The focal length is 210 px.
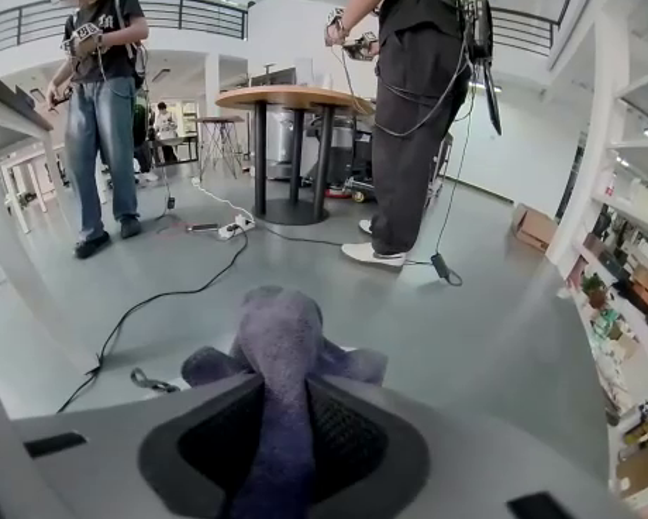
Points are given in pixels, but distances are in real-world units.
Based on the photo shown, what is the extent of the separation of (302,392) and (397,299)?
0.83 m

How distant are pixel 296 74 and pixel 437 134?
137.07 inches

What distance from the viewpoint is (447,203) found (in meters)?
2.55

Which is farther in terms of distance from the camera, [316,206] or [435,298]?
[316,206]

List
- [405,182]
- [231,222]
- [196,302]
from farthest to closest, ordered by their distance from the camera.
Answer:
[231,222], [405,182], [196,302]

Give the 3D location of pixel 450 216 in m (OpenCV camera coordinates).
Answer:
(1.290, -0.437, 2.069)

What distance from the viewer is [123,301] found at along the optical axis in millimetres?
573

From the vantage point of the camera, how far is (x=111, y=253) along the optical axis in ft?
2.66

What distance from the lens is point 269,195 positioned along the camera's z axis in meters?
1.86

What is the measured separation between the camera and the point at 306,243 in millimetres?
1150

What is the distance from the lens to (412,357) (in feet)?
2.04

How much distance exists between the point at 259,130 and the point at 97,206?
1.10 m

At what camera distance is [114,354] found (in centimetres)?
40.2

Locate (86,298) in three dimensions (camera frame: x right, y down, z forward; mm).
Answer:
(-952, 150, 529)

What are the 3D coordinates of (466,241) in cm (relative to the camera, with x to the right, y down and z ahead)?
(110.5, -14.1, 154.2)

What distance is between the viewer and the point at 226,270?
2.759 feet

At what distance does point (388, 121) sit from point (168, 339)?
1039mm

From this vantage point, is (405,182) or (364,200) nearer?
(405,182)

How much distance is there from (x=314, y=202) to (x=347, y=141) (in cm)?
74.1

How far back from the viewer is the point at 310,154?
191.7cm

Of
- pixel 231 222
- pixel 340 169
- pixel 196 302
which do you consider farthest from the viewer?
pixel 340 169

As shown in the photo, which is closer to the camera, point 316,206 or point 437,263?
point 437,263

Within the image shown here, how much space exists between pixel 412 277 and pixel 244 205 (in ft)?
4.24
